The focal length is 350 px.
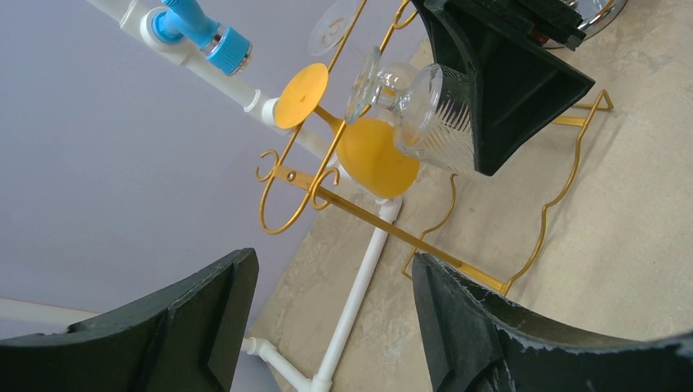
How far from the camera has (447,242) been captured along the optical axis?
21.87 inches

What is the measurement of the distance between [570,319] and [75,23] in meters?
0.748

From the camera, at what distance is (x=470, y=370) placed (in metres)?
0.078

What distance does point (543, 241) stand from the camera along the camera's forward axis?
46.2 cm

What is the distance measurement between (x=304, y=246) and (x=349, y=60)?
1.343 ft

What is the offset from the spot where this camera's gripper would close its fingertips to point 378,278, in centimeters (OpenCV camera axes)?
(5.5, 11.6, 47.0)

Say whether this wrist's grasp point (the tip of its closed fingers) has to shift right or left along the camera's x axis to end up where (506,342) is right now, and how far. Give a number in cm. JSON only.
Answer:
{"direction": "right", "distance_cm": 3.5}

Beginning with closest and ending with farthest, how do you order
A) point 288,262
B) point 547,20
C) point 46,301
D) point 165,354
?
point 165,354
point 547,20
point 46,301
point 288,262

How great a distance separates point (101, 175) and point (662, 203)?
0.772 metres

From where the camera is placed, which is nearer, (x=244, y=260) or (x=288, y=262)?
(x=244, y=260)

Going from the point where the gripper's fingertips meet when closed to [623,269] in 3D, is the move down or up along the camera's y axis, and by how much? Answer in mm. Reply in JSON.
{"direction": "down", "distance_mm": 55}

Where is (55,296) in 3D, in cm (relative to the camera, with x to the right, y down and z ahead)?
(-49.2, 16.1, 57.7)

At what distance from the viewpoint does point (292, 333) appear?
711 mm

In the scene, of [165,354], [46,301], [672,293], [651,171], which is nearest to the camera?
[165,354]

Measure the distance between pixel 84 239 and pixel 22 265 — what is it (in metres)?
0.085

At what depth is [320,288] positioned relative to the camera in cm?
70.5

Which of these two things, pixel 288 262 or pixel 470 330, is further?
pixel 288 262

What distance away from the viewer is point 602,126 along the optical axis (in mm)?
466

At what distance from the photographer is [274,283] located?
31.87 inches

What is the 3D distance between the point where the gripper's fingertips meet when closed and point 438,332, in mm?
58

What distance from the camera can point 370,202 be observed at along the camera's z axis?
2.308 feet

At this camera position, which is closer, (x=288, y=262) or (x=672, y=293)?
(x=672, y=293)

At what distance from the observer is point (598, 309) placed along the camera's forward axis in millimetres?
396

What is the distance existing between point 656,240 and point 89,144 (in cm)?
76.9

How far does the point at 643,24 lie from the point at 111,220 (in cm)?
86.2

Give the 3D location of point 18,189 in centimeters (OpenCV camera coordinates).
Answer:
(-48.8, -1.5, 50.8)

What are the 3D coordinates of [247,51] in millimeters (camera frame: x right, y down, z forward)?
(-94, -133, 313)
